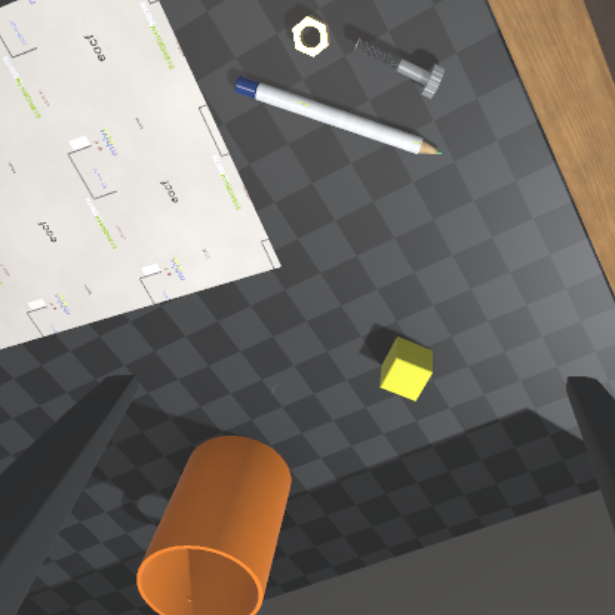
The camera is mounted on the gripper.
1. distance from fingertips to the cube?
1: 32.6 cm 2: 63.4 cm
1
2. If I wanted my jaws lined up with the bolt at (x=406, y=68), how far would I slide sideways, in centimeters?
right 1.4 cm
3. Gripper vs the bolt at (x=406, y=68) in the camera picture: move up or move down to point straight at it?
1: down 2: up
2
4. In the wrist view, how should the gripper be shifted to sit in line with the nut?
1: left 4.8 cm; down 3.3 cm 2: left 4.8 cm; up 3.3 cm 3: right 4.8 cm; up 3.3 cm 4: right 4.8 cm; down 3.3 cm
2
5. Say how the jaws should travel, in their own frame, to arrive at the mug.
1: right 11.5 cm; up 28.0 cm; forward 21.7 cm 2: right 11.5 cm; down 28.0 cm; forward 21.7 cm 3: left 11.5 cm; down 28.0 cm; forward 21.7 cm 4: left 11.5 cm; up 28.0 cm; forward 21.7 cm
3
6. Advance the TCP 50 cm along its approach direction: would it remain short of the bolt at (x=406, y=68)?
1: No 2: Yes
1
